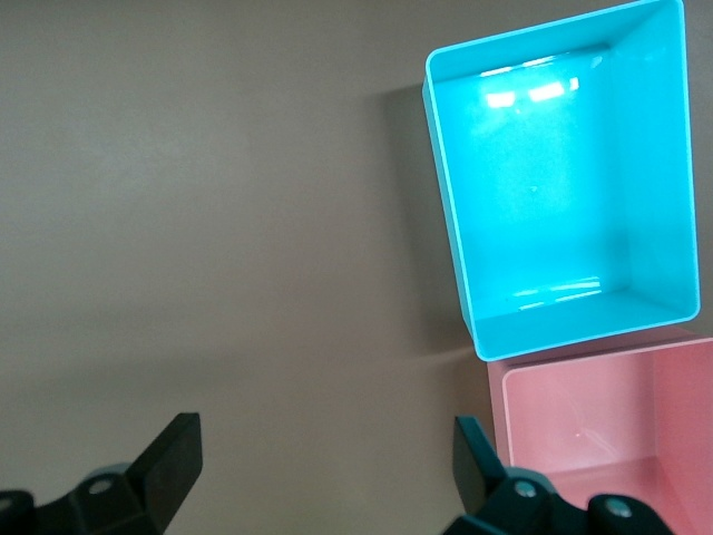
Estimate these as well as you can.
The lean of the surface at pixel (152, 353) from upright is 90 degrees.
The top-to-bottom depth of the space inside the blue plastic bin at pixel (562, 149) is 99 mm.
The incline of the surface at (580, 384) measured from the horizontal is 1 degree.
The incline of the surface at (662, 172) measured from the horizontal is 89 degrees.
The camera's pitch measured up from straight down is 11 degrees.
